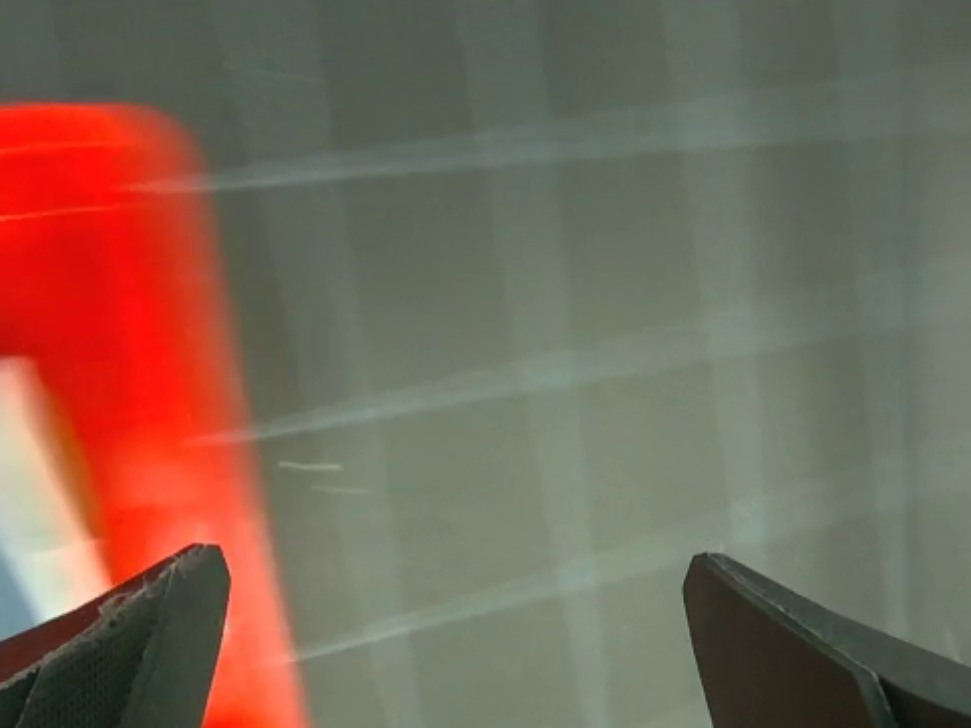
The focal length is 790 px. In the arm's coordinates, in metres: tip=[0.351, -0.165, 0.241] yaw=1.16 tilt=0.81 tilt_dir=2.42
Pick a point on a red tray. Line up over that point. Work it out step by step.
Red tray: at (19, 230)
Where the gripper would land: (306, 449)
Gap right in the image: about -0.111 m
Gap up in the image: about 0.090 m
Image right, in the arm's axes = (cos(yaw), sin(yaw)) = (cos(1.16), sin(1.16)) = (0.399, 0.917)
Image up, in the arm's axes = (-sin(yaw), cos(yaw)) = (-0.917, 0.399)
Move = gap right * image right + gap up * image up = -0.111 * (0.399, 0.917) + 0.090 * (-0.917, 0.399) = (-0.127, -0.066) m
New position = tip + move = (0.351, -0.165) + (-0.127, -0.066) = (0.224, -0.231) m
Distance to move = sqrt((-0.127)^2 + (-0.066)^2) = 0.143 m
Lined up before the move (within 0.02 m)? 0.143 >= 0.02, so no
